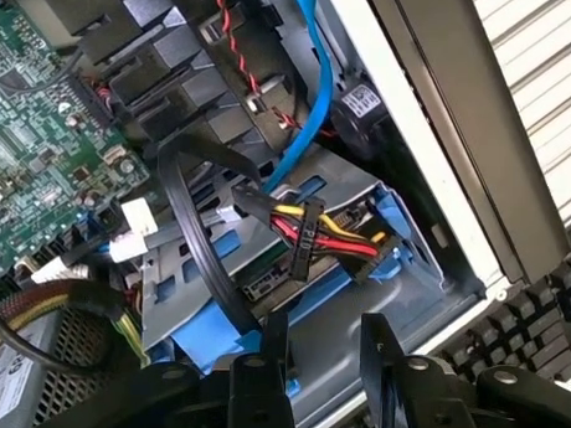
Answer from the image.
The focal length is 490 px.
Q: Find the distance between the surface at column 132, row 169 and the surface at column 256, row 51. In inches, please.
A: about 4.9 in
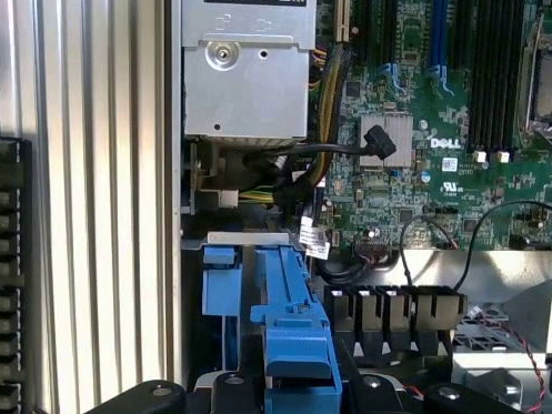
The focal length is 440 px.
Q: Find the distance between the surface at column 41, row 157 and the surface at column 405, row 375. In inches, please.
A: about 13.8 in
